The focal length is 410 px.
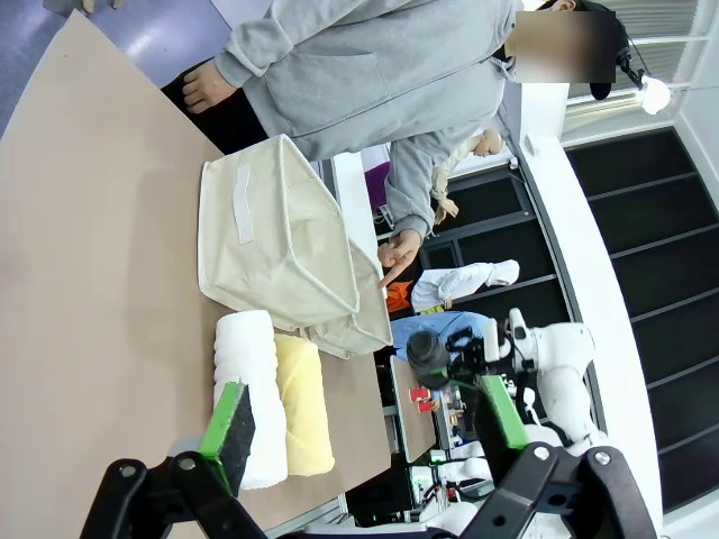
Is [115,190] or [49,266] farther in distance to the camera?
[115,190]

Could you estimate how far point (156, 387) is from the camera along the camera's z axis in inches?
14.89

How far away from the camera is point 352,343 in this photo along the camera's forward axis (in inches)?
34.03

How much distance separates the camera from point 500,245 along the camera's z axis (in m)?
3.878

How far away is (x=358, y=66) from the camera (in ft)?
2.220

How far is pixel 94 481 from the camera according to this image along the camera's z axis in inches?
10.30

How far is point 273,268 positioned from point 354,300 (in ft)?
0.874

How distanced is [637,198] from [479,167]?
172.4cm

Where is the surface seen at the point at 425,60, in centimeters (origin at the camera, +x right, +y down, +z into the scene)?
(12.3, -39.9, 67.6)

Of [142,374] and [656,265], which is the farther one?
[656,265]

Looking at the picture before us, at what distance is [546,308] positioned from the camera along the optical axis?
361.8cm

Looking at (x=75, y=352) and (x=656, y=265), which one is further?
(x=656, y=265)

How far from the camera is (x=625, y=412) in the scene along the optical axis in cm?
299.3

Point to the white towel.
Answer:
(254, 390)

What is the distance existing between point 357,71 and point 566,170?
3.770 m

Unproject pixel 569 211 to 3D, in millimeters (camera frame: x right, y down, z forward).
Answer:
(2061, -629, 3604)

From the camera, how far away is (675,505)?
2.530 meters

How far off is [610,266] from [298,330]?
3599 mm
